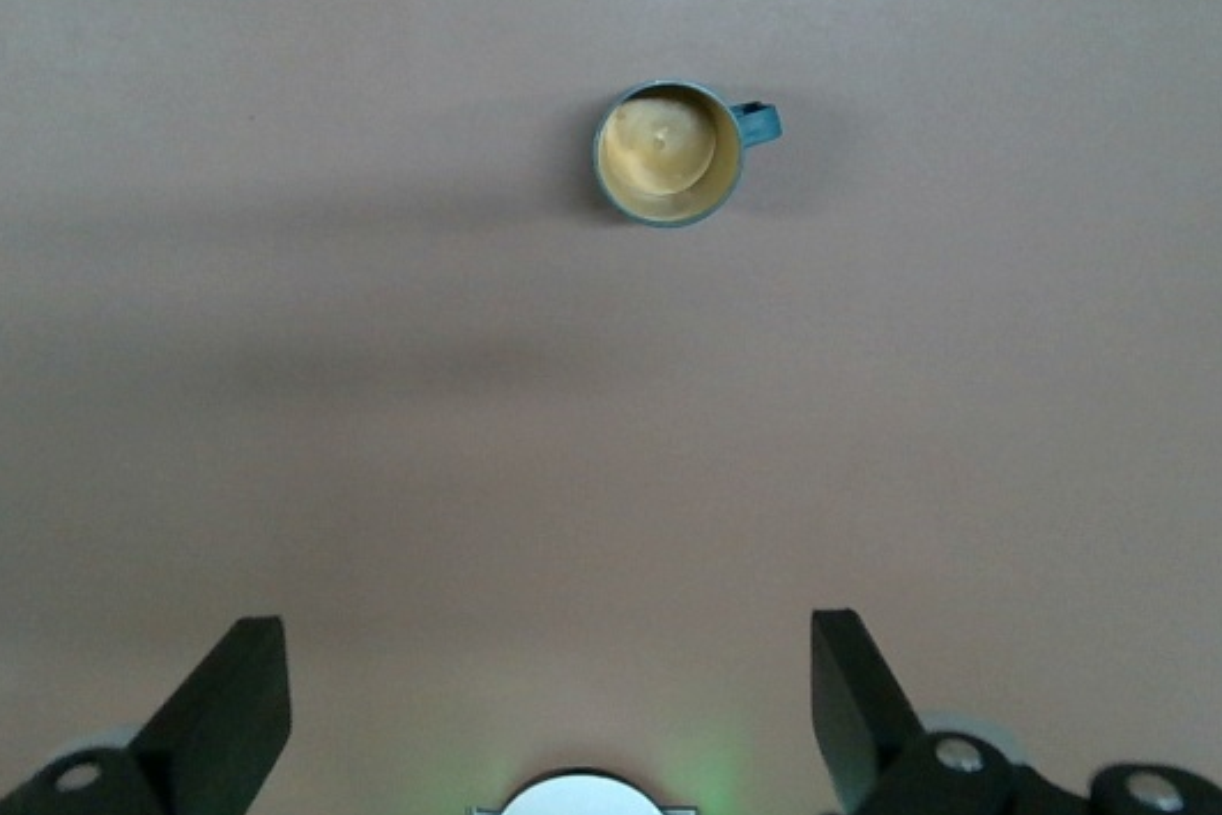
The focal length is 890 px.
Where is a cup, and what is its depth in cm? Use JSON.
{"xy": [670, 141], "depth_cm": 57.8}
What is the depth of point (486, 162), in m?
0.587
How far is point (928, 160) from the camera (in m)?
0.581
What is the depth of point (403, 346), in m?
0.621
